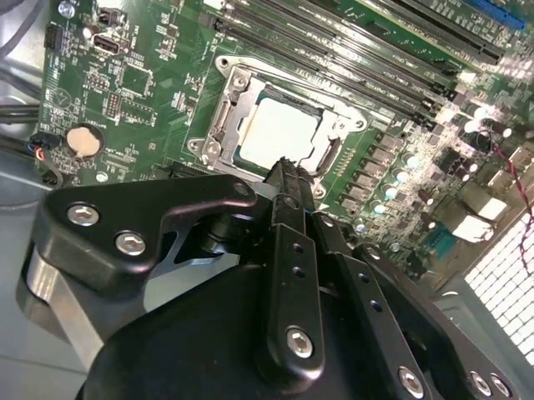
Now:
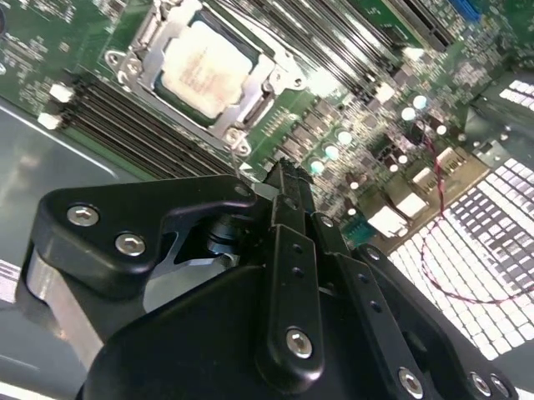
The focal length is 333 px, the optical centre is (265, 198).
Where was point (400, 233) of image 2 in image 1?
[486, 237]
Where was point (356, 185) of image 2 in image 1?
[432, 200]
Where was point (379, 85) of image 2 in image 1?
[438, 109]
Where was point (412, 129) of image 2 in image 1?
[478, 139]
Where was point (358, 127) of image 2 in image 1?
[422, 147]
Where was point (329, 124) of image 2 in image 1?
[395, 152]
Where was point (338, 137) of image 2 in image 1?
[406, 162]
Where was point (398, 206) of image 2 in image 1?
[479, 212]
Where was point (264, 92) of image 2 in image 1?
[331, 141]
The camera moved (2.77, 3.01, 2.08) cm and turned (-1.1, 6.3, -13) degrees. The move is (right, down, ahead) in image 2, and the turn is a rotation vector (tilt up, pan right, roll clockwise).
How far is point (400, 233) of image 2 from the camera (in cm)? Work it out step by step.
Same point in image 1: (486, 237)
Lens distortion: small
With the camera's turn undone = (486, 237) rotated by (1.1, -6.3, 13) degrees = (424, 270)
Parallax in y = 270 - 233 = 37 px
Pixels from centre = 270 - 198 = 72 px
Depth = (focal length × move down - pixels from centre × move ahead) / parallax = (333 × 3.01 - 72 × 2.08) / 37 = (1002.33 - 149.76) / 37 = 852.57 / 37 = 23.0 cm
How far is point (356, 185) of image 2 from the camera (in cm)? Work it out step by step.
Same point in image 1: (432, 200)
Lens distortion: small
With the camera's turn undone = (432, 200) rotated by (1.1, -6.3, 13) degrees = (385, 225)
Parallax in y = 225 - 185 = 40 px
Pixels from centre = 225 - 198 = 27 px
Depth = (focal length × move down - pixels from centre × move ahead) / parallax = (333 × 3.01 - 27 × 2.08) / 40 = (1002.33 - 56.16) / 40 = 946.17 / 40 = 23.7 cm
